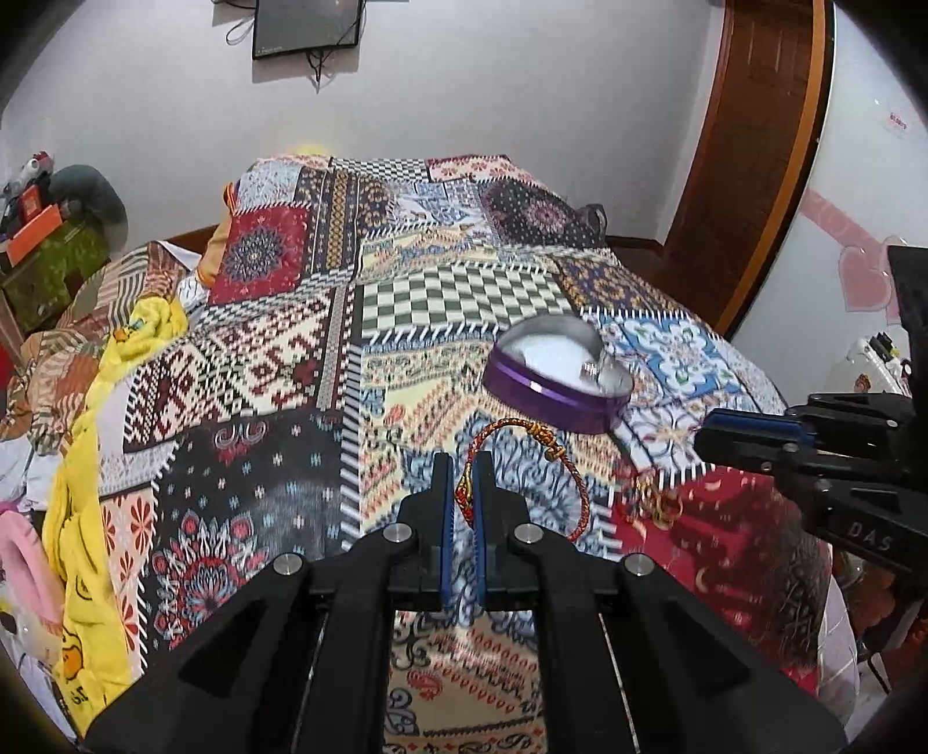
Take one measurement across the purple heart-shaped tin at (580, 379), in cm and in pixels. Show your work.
True size ≈ 9.5 cm
Edge pixels: (496, 341), (627, 401)
Apparent size = √((627 - 496)² + (401 - 341)²) = 144 px
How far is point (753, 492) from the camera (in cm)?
16.9
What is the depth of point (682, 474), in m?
0.200
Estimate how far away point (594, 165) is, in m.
1.549
